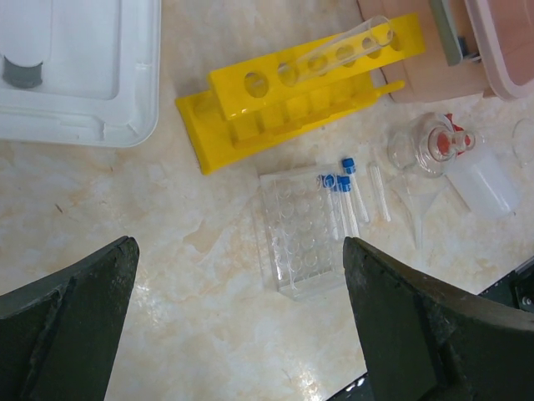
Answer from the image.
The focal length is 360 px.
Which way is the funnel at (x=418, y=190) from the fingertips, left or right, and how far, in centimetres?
Looks like 24.1 centimetres right.
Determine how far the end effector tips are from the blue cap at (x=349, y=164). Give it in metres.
Estimated at 0.310 metres.
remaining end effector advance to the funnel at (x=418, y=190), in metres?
0.240 metres in the pointing direction.
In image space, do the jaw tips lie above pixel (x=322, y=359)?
Yes.
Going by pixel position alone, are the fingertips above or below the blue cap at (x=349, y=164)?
In the picture, the fingertips are below the blue cap at (x=349, y=164).
